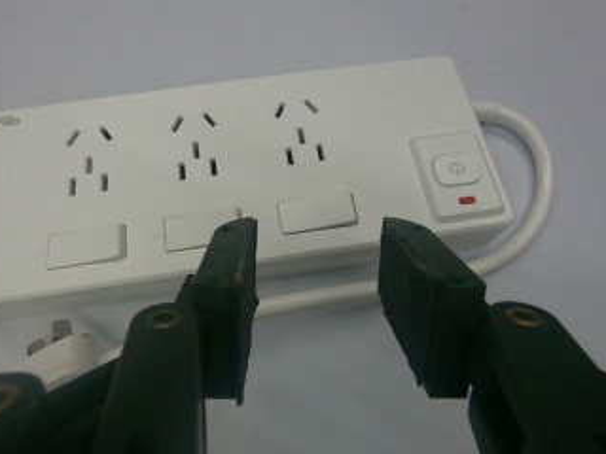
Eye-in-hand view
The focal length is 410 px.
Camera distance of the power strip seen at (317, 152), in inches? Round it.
~7 in

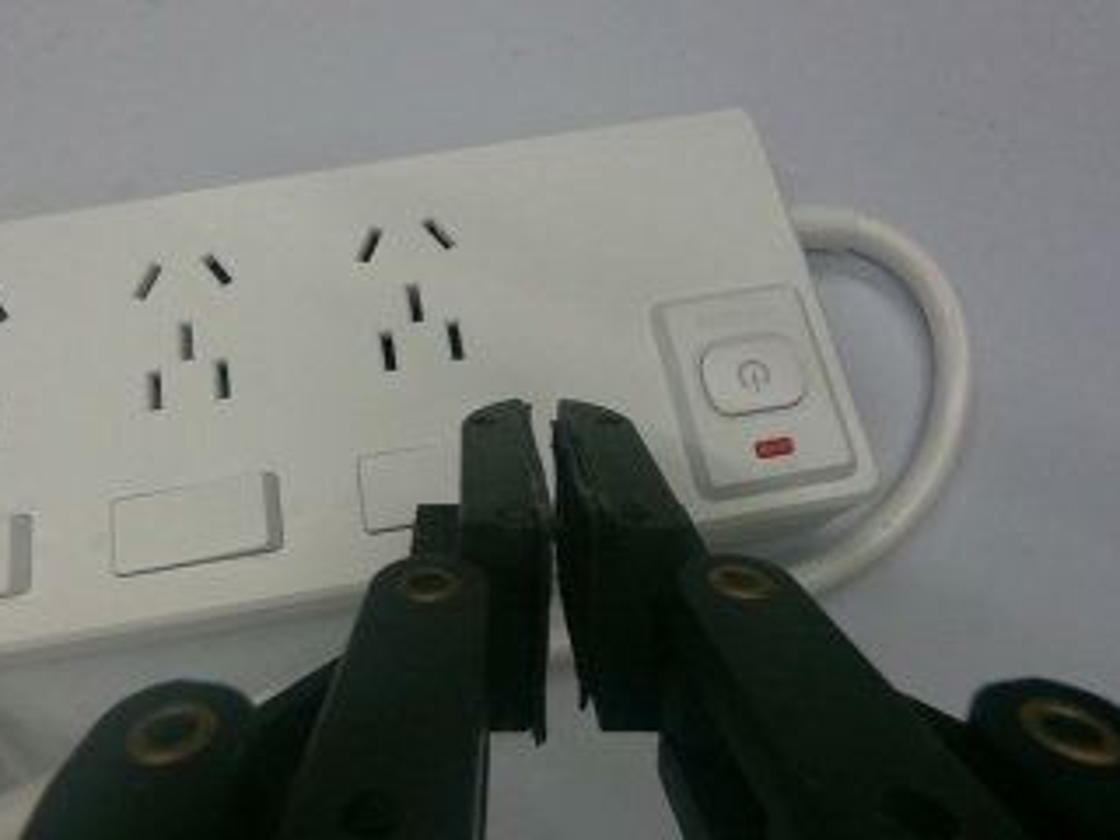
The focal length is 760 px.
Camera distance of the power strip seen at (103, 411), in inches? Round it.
~6 in

